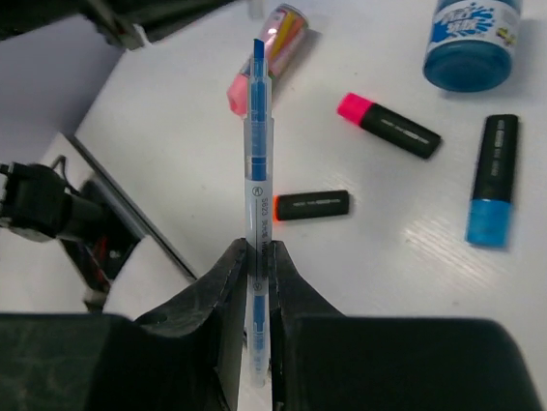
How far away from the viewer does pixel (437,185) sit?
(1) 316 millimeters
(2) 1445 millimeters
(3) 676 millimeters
1
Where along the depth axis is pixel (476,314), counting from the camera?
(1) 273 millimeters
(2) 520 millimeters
1
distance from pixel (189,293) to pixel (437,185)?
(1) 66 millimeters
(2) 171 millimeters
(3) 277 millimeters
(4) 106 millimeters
3
